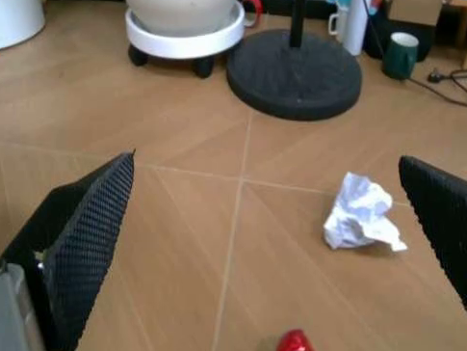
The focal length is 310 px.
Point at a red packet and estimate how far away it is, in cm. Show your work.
Position in the image: (296, 348)
Endpoints: (276, 348), (312, 348)
Apparent span = 312 − 276 = 36 px
Actual span ≈ 4.8 cm
Depth = focal length × actual span ÷ apparent span = 310 × 4.8 ÷ 36 = 41.3 cm
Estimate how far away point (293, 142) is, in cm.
78.2
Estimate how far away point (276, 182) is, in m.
0.69
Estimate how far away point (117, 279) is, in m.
0.53
